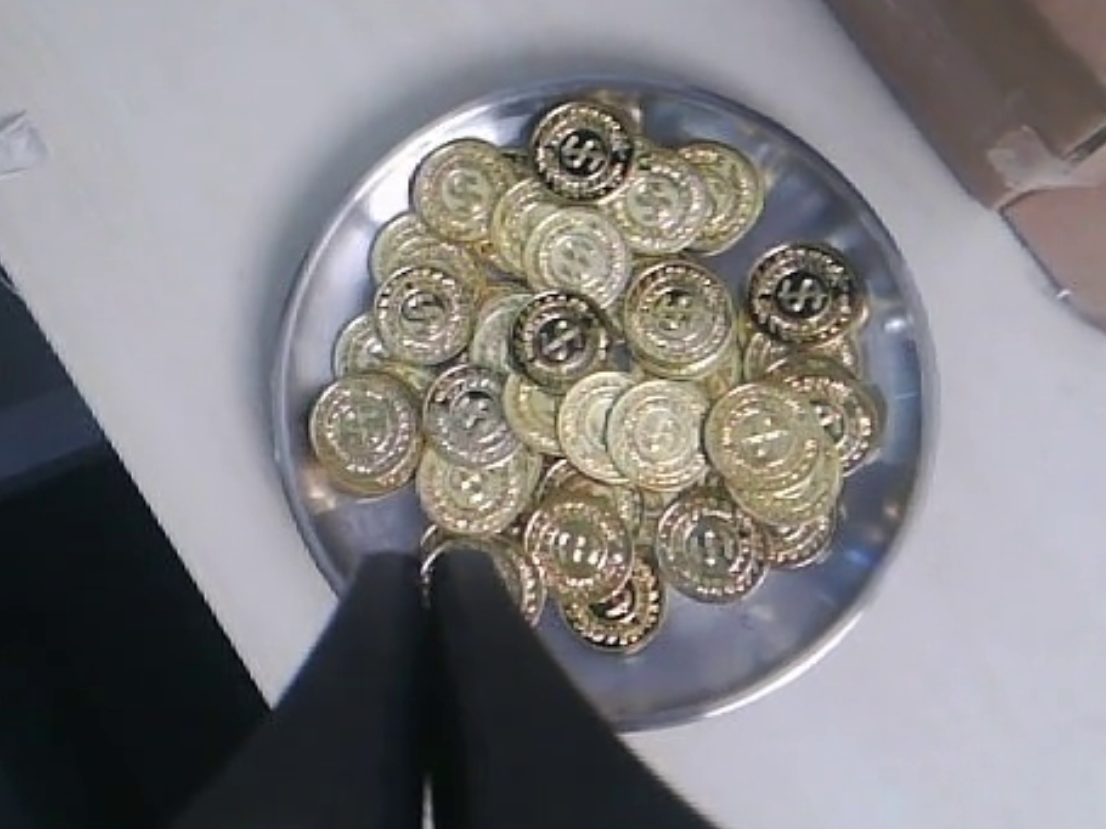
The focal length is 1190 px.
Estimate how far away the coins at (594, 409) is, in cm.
37.3
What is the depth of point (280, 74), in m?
0.418
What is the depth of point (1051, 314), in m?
0.369
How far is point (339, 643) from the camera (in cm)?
9.6
